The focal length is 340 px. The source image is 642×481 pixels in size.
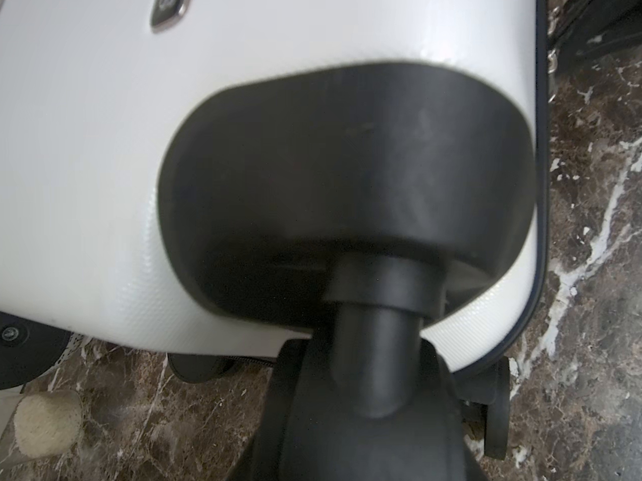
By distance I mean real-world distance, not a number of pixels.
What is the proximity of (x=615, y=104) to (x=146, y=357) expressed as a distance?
0.491 m

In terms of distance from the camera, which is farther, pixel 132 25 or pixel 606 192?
pixel 606 192

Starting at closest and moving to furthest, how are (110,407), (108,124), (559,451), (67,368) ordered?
1. (108,124)
2. (559,451)
3. (110,407)
4. (67,368)

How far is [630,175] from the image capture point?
0.220 m

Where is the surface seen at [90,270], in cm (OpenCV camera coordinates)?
(-6.4, 0.8, 10.2)

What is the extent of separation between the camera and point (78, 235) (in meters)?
0.105

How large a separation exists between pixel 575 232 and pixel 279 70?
0.247 m

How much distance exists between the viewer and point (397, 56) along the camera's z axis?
0.065 m

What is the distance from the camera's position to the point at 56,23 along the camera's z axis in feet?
0.446

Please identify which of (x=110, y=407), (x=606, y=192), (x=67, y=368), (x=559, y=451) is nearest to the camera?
(x=559, y=451)

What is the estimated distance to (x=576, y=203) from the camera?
0.762ft

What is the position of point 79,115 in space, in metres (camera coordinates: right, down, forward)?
(-0.075, -0.037, 0.115)

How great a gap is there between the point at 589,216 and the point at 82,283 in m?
0.290

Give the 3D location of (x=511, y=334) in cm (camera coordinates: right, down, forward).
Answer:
(6.2, 2.8, 10.3)

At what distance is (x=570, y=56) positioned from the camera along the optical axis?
0.539ft

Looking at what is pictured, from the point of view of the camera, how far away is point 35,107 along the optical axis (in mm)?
127

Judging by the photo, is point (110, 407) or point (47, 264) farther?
point (110, 407)

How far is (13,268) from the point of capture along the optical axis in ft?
0.394

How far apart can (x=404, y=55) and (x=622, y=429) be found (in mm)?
259

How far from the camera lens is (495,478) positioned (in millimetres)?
217

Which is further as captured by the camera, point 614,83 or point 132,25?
point 614,83

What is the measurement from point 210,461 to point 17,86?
1.013ft

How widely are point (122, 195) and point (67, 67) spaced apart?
59mm
